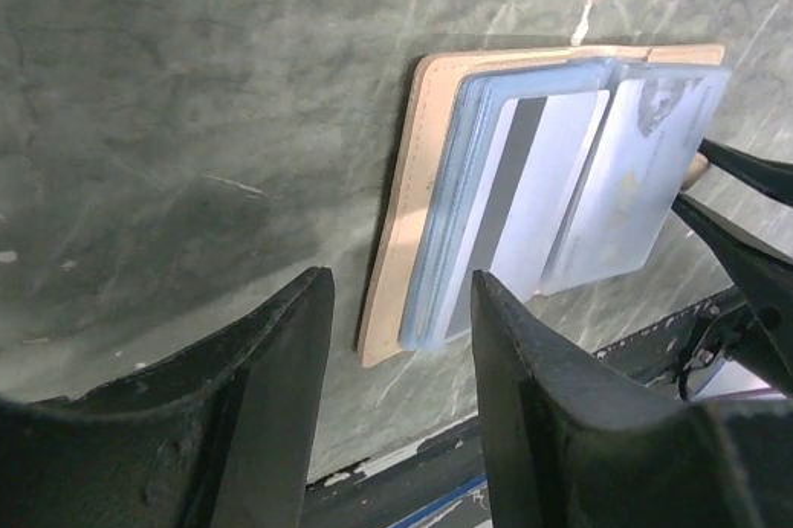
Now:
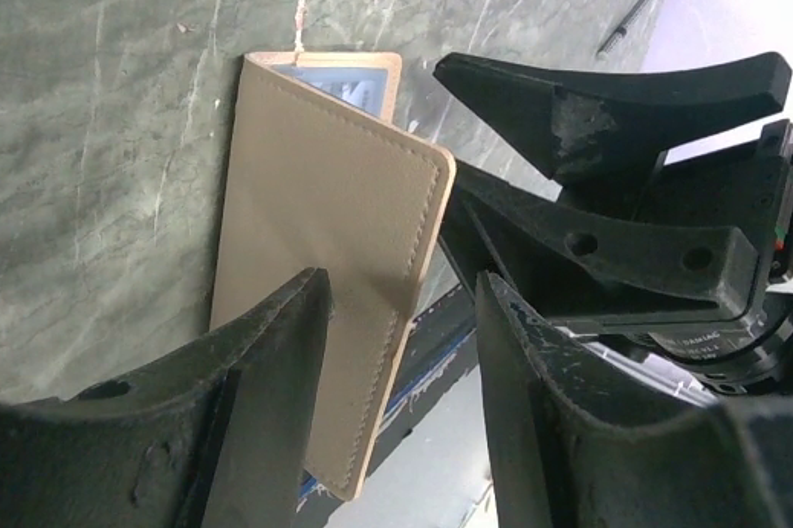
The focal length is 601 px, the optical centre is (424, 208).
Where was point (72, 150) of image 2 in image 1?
[372, 77]
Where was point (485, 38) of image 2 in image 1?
[755, 58]
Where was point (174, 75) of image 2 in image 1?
[472, 24]
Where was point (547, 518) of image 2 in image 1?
on the gripper
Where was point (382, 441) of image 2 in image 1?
hidden
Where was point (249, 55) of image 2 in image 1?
[539, 20]
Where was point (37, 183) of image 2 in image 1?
[337, 102]
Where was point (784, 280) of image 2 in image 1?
out of view
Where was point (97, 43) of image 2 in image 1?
out of view
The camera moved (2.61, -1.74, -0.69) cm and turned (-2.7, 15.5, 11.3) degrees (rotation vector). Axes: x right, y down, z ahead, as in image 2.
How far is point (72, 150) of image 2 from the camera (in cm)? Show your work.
In image 1: (372, 77)
Lens distortion: small
With the camera's turn undone = (372, 77) rotated by (2.7, -15.5, -11.3) degrees = (169, 68)
Shift in x = 169 − 72 = 97 px
Pixels from centre = 169 − 424 = -255 px
Depth = (focal length × move right − pixels from centre × move ahead) ÷ shift = (601 × 2.61 − (-255) × (-0.69)) ÷ 97 = (1568.61 − 175.95) ÷ 97 = 1392.66 ÷ 97 = 14.4 cm
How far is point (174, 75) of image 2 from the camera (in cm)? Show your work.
In image 1: (472, 24)
Lens distortion: small
With the camera's turn undone = (472, 24) rotated by (2.7, -15.5, -11.3) degrees = (267, -2)
Shift in x = 267 − 174 = 93 px
Pixels from centre = 267 − 424 = -157 px
Depth = (focal length × move right − pixels from centre × move ahead) ÷ shift = (601 × 2.61 − (-157) × (-0.69)) ÷ 93 = (1568.61 − 108.33) ÷ 93 = 1460.28 ÷ 93 = 15.7 cm
